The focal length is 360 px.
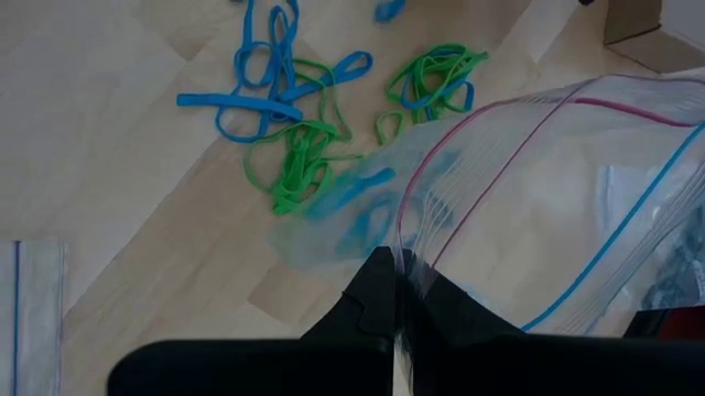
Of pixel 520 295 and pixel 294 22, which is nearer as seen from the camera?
pixel 294 22

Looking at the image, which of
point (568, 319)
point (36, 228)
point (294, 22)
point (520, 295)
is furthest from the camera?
point (568, 319)

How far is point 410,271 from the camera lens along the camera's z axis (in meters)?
0.083

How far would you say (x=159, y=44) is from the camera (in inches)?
8.92

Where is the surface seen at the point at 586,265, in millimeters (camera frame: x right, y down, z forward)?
(247, 71, 380)

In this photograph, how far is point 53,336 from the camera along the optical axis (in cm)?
21.5

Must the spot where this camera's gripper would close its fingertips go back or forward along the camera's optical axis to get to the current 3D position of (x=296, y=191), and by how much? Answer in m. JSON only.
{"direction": "forward", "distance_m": 0.147}

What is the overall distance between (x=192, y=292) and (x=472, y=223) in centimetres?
23.5

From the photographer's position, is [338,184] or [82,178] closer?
[82,178]

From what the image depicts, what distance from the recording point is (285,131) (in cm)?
25.8

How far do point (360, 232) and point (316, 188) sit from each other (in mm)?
49

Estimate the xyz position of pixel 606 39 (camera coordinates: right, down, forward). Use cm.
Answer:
(25.9, -16.6, 36.6)

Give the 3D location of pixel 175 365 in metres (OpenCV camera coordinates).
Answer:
(-0.018, 0.017, 0.036)

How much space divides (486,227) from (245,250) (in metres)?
0.212

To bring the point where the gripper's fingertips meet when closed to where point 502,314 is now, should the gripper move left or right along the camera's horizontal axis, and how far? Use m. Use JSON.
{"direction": "right", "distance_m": 0.131}

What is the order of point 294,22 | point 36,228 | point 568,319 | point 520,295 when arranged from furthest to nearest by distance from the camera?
point 568,319 → point 520,295 → point 294,22 → point 36,228

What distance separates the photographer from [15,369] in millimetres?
208

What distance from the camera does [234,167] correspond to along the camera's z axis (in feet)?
0.814

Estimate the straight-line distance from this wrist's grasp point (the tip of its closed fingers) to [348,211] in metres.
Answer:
0.169

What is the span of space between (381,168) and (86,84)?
201mm

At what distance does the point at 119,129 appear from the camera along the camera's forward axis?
222 millimetres

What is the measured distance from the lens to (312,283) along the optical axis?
27.4 cm

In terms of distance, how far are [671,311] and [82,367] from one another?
0.562m

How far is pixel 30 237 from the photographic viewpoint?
210 mm

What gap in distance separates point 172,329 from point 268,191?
0.113 metres

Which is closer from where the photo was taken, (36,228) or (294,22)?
(36,228)

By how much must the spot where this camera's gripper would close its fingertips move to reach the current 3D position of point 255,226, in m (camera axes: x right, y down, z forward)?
(-0.083, 0.000, 0.146)
